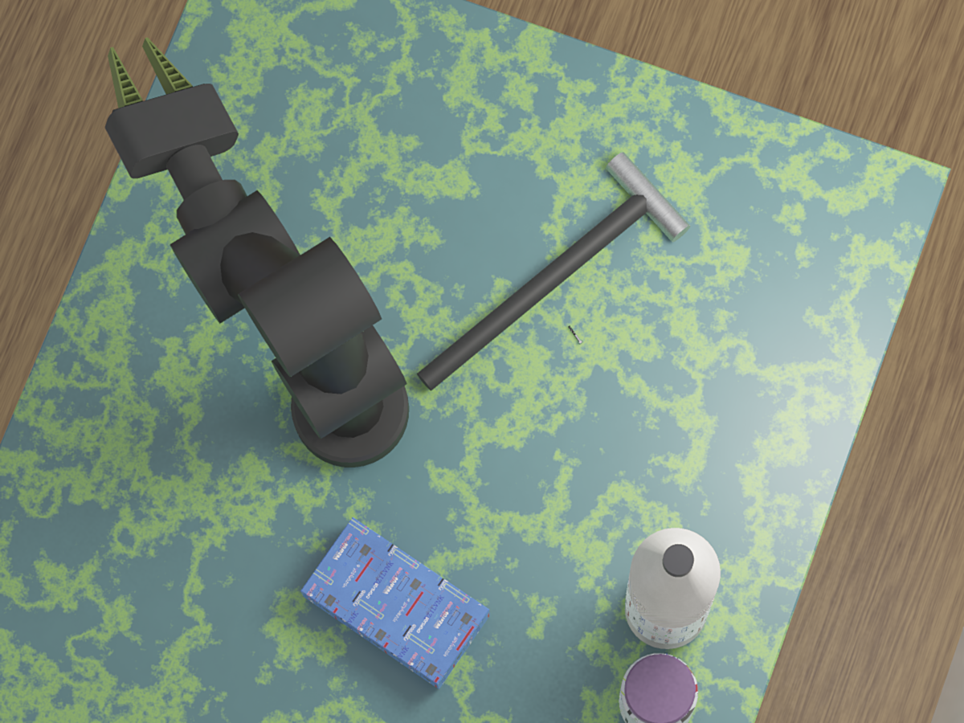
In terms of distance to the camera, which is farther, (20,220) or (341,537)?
(20,220)

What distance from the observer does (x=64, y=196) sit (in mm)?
4054

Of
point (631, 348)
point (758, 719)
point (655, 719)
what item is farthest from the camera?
point (758, 719)

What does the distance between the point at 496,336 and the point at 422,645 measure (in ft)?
1.140

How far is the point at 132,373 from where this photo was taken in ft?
10.214

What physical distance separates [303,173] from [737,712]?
0.754 meters

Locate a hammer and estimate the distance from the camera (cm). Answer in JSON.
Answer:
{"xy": [564, 266], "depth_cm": 310.3}

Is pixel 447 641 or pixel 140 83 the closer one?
pixel 447 641

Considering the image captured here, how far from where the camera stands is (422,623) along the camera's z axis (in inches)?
118.12

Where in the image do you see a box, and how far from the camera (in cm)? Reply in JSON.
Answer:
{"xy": [395, 602], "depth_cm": 300.6}

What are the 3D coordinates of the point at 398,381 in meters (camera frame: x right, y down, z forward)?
(-0.084, 0.020, 2.900)

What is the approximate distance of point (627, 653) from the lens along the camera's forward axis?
303.0 centimetres

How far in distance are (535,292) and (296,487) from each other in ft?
1.087

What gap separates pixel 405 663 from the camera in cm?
299.8

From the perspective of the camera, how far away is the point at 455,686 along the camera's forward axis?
302.6cm

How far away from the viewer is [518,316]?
10.165 feet

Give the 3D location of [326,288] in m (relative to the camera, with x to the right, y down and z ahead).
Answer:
(-0.147, -0.069, 2.712)

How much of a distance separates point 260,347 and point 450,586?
0.343 metres

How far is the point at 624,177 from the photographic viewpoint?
123.06 inches
